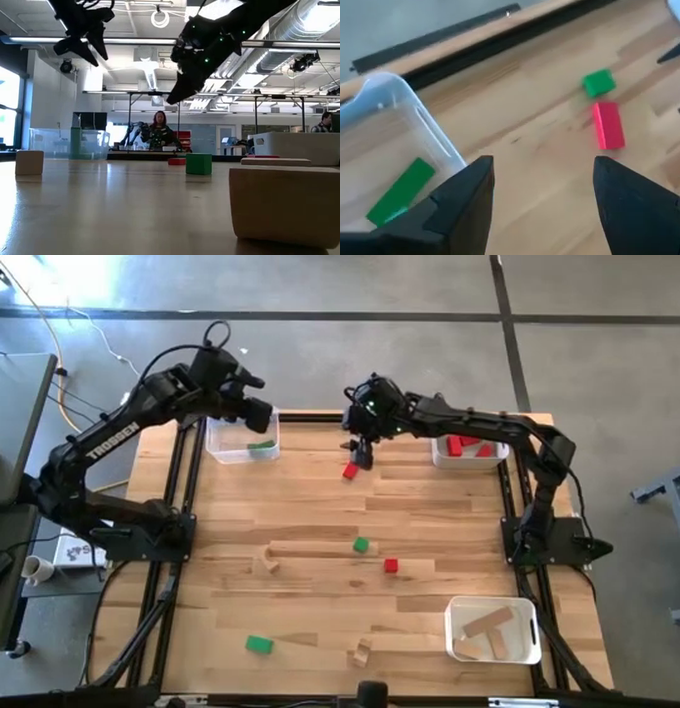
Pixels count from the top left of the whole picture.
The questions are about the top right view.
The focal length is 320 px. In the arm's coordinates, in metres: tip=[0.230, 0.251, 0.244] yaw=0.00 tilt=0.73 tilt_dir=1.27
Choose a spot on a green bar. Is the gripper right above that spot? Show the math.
Green bar: at (400, 190)
Going straight down, the gripper lands at: (470, 212)
Error right in the image ~ -0.073 m
Error up in the image ~ 0.020 m
Image right, in the arm's axes = (cos(yaw), sin(yaw)) = (cos(0.00), sin(0.00)) = (1.000, 0.000)
Image up, in the arm's axes = (-sin(yaw), cos(yaw)) = (0.000, 1.000)
Move = error right * image right + error up * image up = -0.073 * (1.000, 0.000) + 0.020 * (0.000, 1.000) = (-0.073, 0.020) m
Goal = tip + move = (0.230, 0.251) + (-0.073, 0.020) = (0.157, 0.271) m
Length of the move = sqrt((-0.073)**2 + 0.020**2) = 0.076 m
Lined up (within 0.02 m)? 0.076 >= 0.02, so no
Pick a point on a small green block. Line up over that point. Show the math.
Small green block: at (598, 83)
Going straight down, the gripper lands at: (470, 212)
Error right in the image ~ 0.157 m
Error up in the image ~ 0.164 m
Image right, in the arm's axes = (cos(yaw), sin(yaw)) = (cos(0.00), sin(0.00)) = (1.000, 0.000)
Image up, in the arm's axes = (-sin(yaw), cos(yaw)) = (0.000, 1.000)
Move = error right * image right + error up * image up = 0.157 * (1.000, 0.000) + 0.164 * (0.000, 1.000) = (0.157, 0.164) m
Goal = tip + move = (0.230, 0.251) + (0.157, 0.164) = (0.387, 0.415) m
Length of the move = sqrt(0.157**2 + 0.164**2) = 0.227 m
Lined up before moving (within 0.02 m)? 0.227 >= 0.02, so no
